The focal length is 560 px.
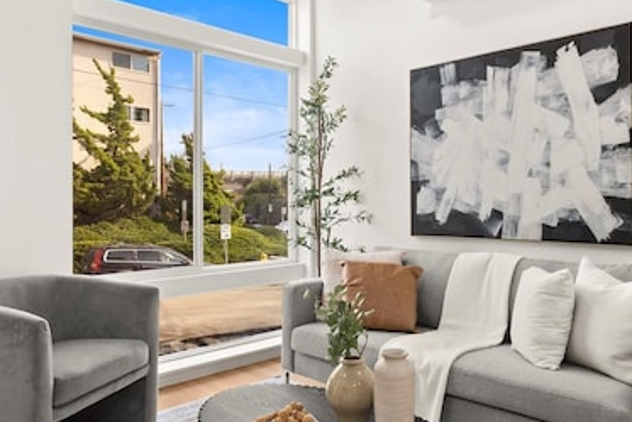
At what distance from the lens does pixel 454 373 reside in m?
2.31

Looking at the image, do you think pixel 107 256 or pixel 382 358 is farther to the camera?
pixel 107 256

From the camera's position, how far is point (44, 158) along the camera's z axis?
3132 millimetres

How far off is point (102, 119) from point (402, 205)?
6.37ft

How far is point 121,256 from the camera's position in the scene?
3.53 meters

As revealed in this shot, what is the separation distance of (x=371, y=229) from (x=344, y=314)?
2173mm

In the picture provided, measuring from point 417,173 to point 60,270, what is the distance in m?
2.16

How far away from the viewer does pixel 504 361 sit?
2277 millimetres

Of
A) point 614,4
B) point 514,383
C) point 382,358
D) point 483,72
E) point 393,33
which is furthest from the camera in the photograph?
point 393,33

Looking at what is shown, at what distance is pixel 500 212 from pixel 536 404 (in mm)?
1306

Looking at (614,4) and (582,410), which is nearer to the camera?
(582,410)

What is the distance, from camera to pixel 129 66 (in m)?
3.61

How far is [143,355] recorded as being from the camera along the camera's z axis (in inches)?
106

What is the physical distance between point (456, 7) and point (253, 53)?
1.51 metres

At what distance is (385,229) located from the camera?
12.5ft

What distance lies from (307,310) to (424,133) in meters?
1.33

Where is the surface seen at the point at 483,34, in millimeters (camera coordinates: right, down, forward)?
(986, -1029, 3219)

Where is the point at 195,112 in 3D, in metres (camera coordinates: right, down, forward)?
(-0.80, -0.66, 3.88)

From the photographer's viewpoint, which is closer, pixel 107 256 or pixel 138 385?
pixel 138 385

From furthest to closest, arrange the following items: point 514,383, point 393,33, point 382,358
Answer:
point 393,33 > point 514,383 > point 382,358

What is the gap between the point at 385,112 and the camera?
12.5 ft

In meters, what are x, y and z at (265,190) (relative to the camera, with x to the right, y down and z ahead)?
(-0.37, -0.15, 4.26)

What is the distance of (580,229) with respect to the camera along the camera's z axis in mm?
2757
